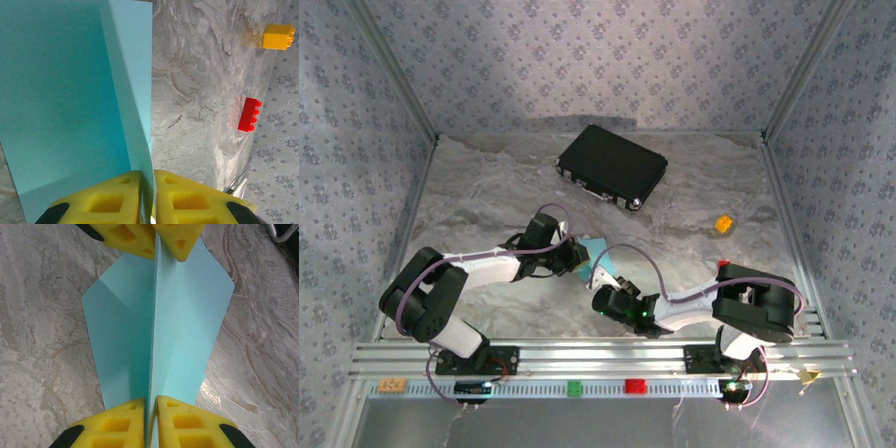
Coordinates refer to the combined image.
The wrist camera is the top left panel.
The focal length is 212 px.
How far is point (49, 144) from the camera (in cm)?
10.1
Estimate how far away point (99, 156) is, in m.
0.124
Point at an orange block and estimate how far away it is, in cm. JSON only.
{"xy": [278, 37], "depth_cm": 36.7}
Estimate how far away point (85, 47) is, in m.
0.101
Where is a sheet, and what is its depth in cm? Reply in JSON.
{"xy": [60, 96], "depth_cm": 9.8}
